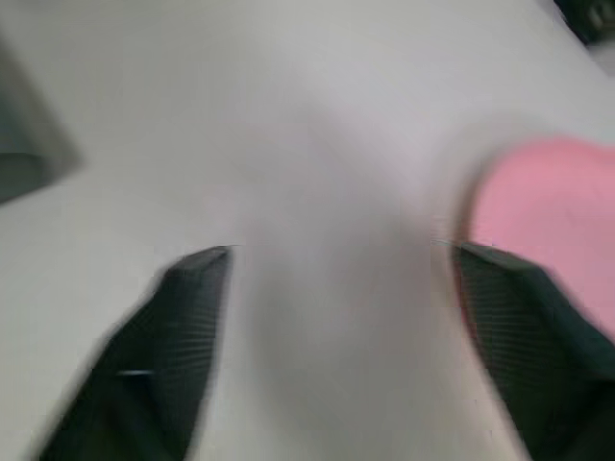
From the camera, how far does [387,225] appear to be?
191 mm

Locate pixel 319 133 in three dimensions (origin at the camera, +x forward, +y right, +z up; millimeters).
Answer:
(201, 10, 50)

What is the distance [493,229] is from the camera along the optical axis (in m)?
0.204

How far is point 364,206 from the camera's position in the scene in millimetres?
192

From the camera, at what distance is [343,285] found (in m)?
0.169

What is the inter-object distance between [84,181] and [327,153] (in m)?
0.113

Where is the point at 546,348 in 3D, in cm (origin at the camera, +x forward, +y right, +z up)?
(6.3, 4.1, -2.0)

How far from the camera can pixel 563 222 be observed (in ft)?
0.743

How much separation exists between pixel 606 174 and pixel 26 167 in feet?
1.042

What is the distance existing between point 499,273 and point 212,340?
0.062 m

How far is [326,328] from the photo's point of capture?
6.11 inches

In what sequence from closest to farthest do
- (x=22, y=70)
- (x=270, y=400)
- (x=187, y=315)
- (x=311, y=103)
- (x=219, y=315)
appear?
(x=187, y=315), (x=219, y=315), (x=270, y=400), (x=22, y=70), (x=311, y=103)

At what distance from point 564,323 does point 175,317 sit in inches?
2.60

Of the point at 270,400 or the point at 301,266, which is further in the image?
the point at 301,266

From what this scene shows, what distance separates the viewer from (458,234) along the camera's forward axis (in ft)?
0.653

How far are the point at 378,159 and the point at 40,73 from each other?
0.540ft

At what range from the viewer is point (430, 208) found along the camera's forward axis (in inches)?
7.95

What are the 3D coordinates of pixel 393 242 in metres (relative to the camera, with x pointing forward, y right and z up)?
(0.187, 0.046, -0.007)

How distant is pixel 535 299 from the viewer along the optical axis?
6.7 centimetres

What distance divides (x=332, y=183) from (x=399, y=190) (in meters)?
0.038

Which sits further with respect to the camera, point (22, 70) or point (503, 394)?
point (22, 70)

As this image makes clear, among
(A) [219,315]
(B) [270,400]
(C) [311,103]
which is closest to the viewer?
(A) [219,315]
